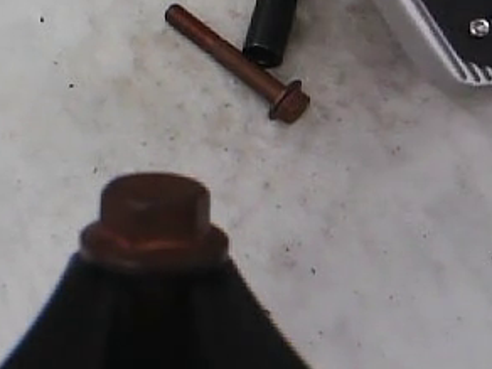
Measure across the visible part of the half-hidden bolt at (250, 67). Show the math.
True size: about 6.3 cm
Opposite edges: (196, 17), (301, 115)
Size in the image = sqrt((301 - 196)^2 + (115 - 17)^2) = 144 px
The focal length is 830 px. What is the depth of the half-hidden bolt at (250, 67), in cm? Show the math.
Depth = focal length * true size / size in the image = 830 * 6.3 / 144 = 36.3 cm
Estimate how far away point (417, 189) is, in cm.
33.6
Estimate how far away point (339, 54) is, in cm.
36.5
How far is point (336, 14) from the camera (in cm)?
37.5
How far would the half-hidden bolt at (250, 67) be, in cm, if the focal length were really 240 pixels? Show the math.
Depth = focal length * true size / size in the image = 240 * 6.3 / 144 = 10.5 cm
